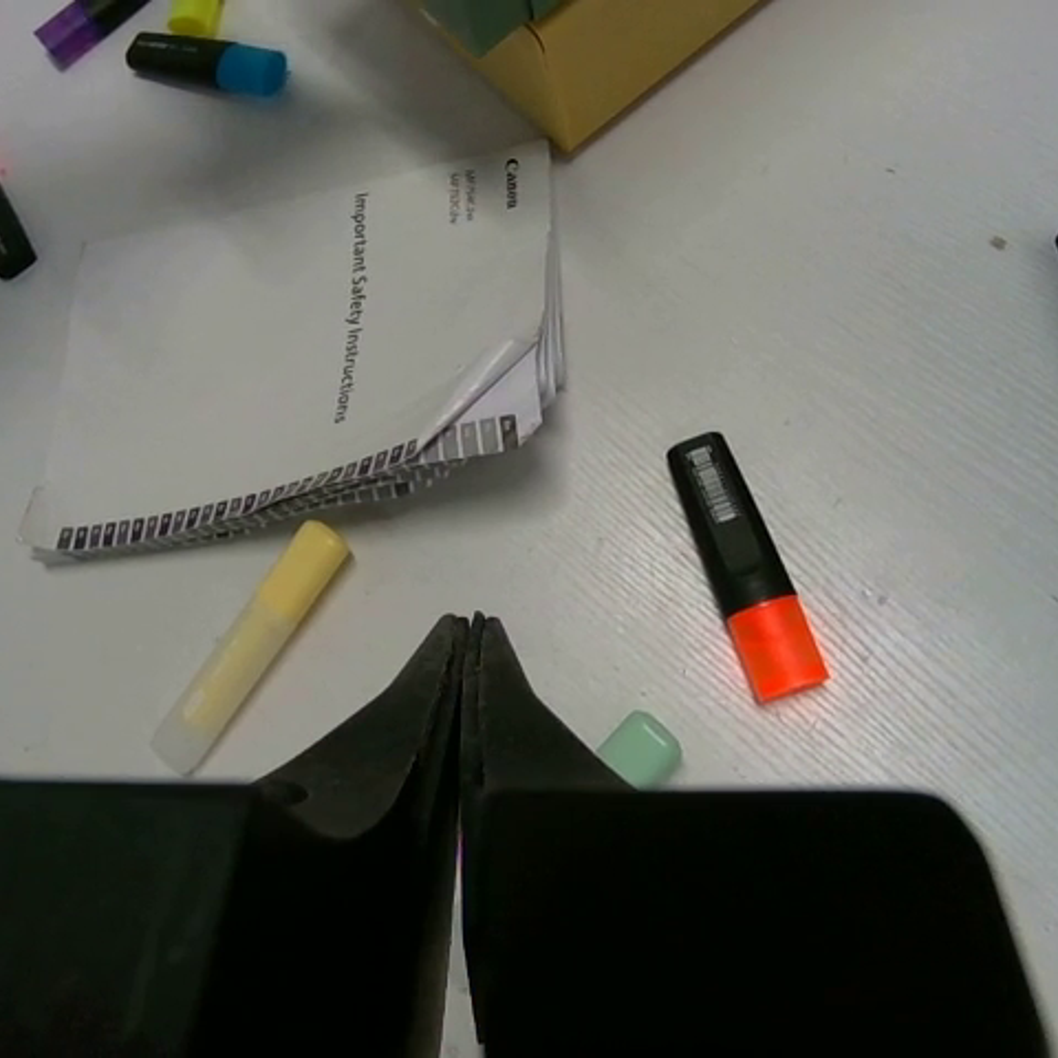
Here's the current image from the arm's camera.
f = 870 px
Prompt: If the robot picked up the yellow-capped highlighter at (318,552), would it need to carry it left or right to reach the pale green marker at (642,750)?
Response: right

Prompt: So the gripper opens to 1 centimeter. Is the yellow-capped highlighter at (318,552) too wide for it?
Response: yes

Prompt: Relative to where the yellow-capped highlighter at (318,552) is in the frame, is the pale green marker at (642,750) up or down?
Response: down

